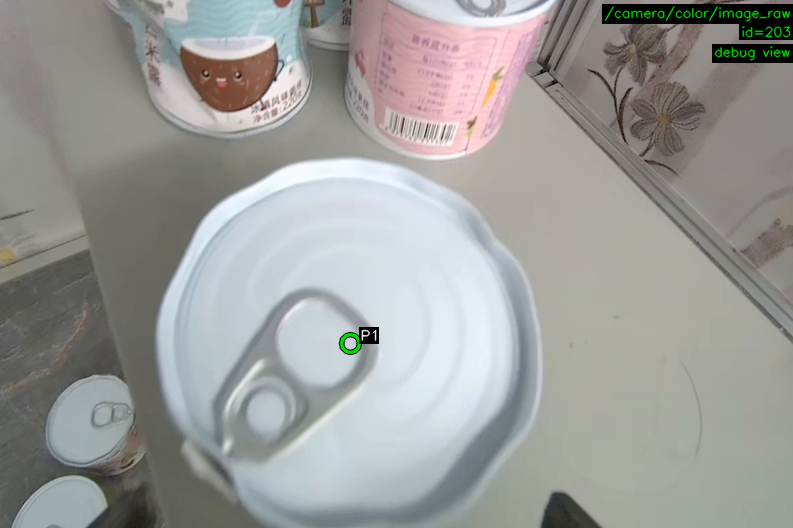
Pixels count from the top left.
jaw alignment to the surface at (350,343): Right 0.2 centimeters, up 3.4 centimeters
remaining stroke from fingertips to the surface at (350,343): 0.9 centimeters
